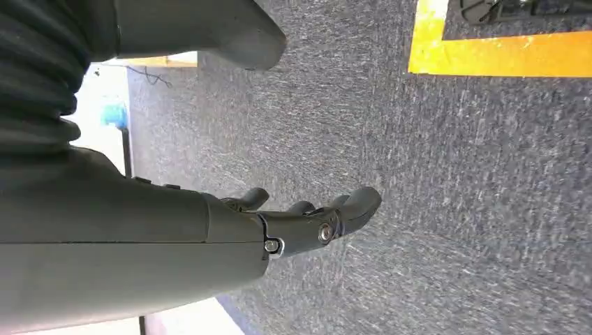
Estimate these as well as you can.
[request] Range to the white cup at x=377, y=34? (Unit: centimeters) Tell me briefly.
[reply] No white cup in view, so I can't say.
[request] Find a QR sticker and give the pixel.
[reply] The camera can't see the QR sticker from here.
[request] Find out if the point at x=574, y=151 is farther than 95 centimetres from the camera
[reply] No
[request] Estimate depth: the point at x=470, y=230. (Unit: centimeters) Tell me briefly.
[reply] It's 55.8 centimetres away.
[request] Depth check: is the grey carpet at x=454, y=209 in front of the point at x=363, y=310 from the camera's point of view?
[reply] Yes
